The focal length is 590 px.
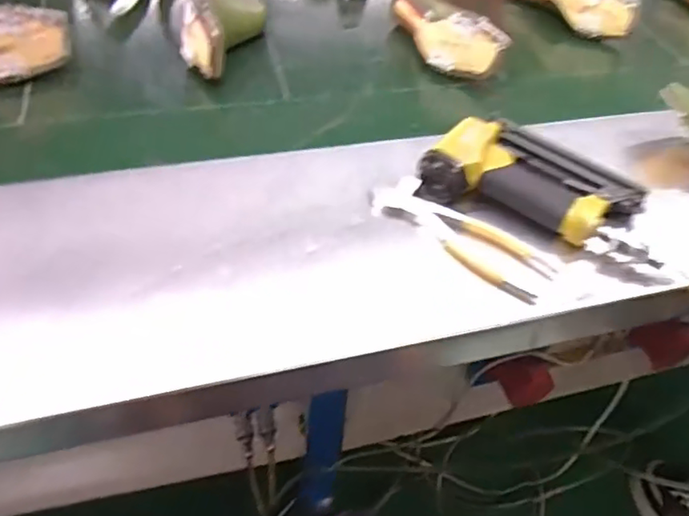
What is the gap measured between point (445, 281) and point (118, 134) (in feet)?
1.276

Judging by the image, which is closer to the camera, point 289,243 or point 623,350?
point 289,243

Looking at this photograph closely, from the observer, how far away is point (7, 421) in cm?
41.8

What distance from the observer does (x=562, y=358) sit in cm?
91.4

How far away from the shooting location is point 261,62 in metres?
0.805

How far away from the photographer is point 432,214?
545 mm

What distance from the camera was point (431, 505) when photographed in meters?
1.078

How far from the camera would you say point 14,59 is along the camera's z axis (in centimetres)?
68.4

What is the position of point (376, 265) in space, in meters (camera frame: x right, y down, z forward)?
(0.029, 0.006, 0.527)

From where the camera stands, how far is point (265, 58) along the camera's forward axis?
810mm

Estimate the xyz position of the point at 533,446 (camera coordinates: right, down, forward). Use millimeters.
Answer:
(327, 325, 1032)

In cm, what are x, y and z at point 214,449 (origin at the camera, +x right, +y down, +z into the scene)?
(-22.8, 33.5, 106.5)

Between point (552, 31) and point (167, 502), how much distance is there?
39.87 inches

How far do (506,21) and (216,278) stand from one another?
0.739 meters

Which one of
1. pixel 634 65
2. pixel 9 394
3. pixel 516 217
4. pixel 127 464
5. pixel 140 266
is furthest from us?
pixel 127 464

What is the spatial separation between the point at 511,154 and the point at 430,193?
0.093m

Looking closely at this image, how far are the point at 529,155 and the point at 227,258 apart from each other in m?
0.328

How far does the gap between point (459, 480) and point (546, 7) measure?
0.824m

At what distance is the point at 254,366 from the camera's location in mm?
458

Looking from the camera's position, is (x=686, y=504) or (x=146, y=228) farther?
(x=686, y=504)

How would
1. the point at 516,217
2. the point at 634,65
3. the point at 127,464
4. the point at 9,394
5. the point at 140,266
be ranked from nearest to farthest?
the point at 9,394, the point at 140,266, the point at 516,217, the point at 634,65, the point at 127,464

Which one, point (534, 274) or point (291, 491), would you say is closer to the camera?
point (534, 274)

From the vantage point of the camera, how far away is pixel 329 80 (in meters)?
0.760
